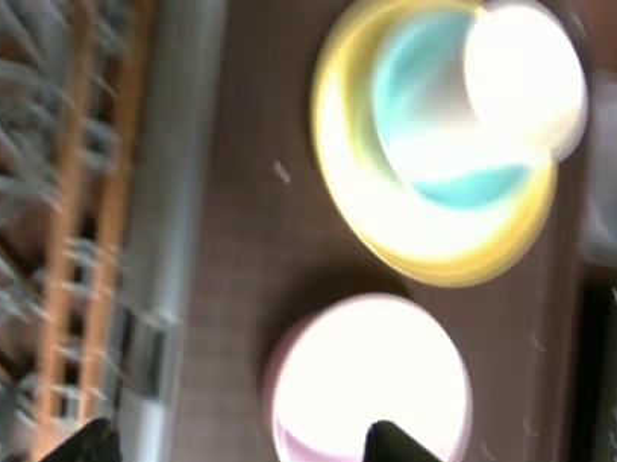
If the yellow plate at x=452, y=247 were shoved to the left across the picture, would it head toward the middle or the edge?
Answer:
the middle
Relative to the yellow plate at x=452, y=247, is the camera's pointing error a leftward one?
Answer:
yes
